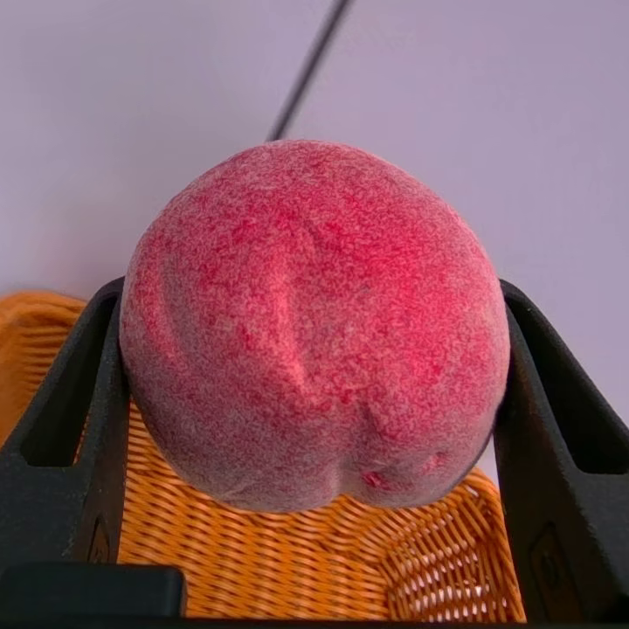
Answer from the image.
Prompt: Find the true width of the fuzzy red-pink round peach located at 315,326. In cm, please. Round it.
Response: 6 centimeters

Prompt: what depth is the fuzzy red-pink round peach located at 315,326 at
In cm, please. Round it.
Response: 8 centimeters

